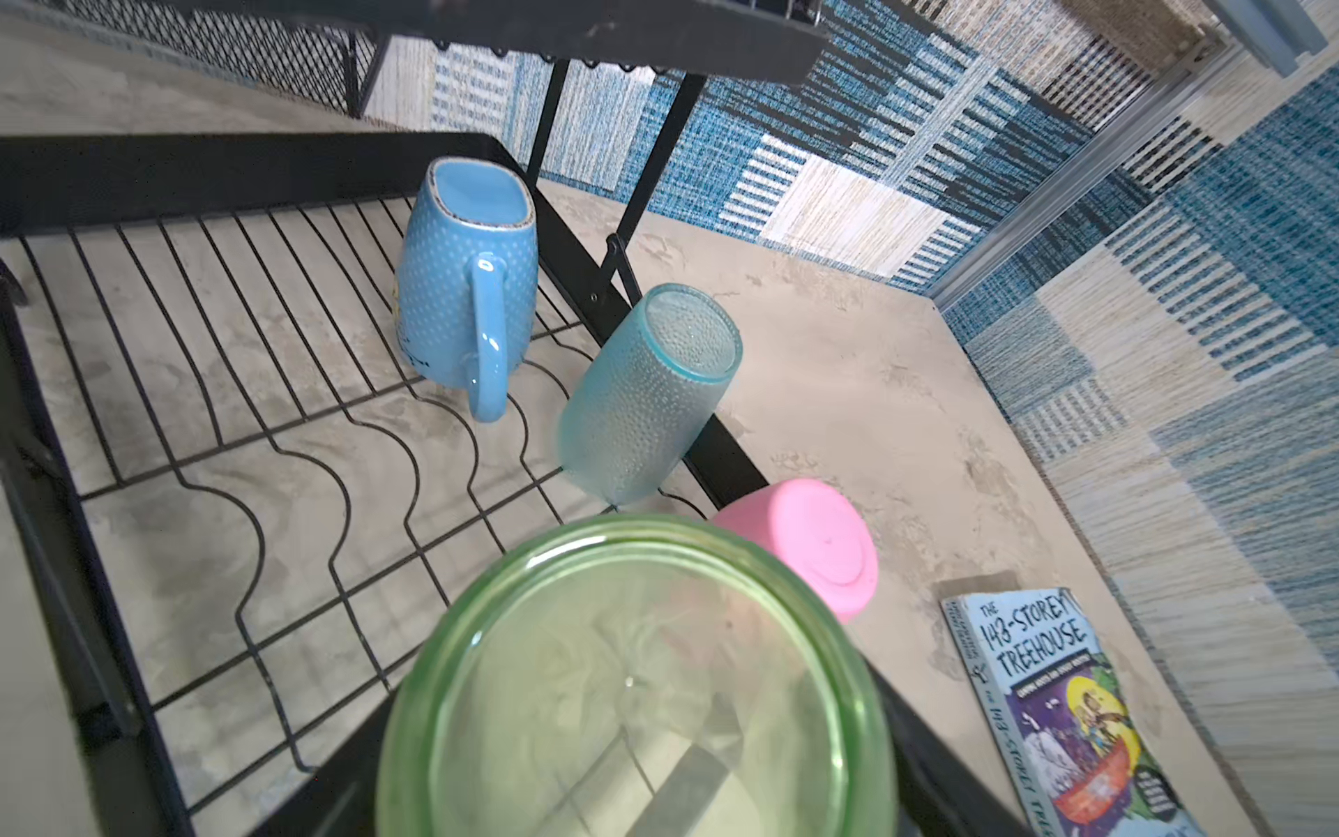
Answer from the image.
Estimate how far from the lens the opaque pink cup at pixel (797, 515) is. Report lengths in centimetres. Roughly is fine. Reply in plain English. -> From the viewpoint of this photo, the opaque pink cup at pixel (797, 515) is 21 centimetres away.
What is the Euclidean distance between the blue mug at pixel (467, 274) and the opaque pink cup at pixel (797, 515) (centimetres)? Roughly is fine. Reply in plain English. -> The distance separating the blue mug at pixel (467, 274) and the opaque pink cup at pixel (797, 515) is roughly 19 centimetres.
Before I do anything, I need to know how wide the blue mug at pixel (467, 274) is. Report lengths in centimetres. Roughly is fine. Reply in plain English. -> To fit around the blue mug at pixel (467, 274), the fingers should spread 7 centimetres.
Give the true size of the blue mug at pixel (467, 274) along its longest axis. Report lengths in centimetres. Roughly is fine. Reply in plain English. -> At full length, the blue mug at pixel (467, 274) measures close to 12 centimetres.
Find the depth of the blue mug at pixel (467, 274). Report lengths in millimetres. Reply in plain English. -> The depth of the blue mug at pixel (467, 274) is 229 millimetres.
